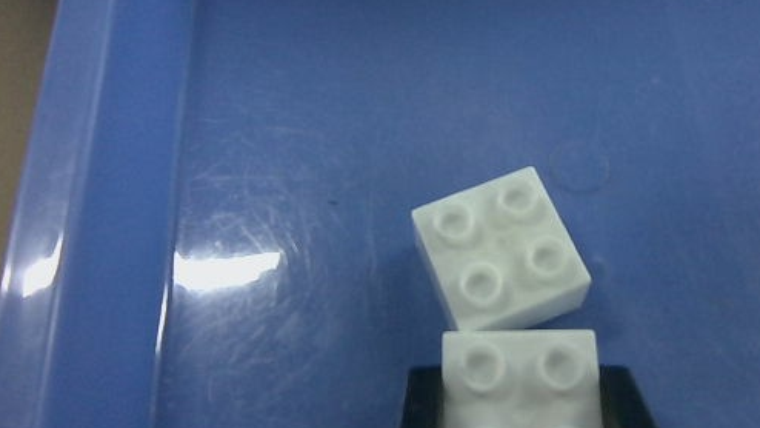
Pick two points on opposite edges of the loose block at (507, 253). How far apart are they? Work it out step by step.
Physical size ~ 3.2 cm
Opposite edges: (436, 283), (566, 229)
Size in pixels = sqrt((566 - 436)**2 + (283 - 229)**2) = 141 px
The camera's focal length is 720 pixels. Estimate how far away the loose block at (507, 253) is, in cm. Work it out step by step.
Depth = focal length * physical size / size in pixels = 720 * 3.2 / 141 = 16.3 cm
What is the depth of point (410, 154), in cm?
19.9
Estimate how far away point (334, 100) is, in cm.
20.8
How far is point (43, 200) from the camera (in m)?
0.161
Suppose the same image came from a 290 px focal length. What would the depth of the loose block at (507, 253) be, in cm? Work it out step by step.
Depth = focal length * physical size / size in pixels = 290 * 3.2 / 141 = 6.6 cm
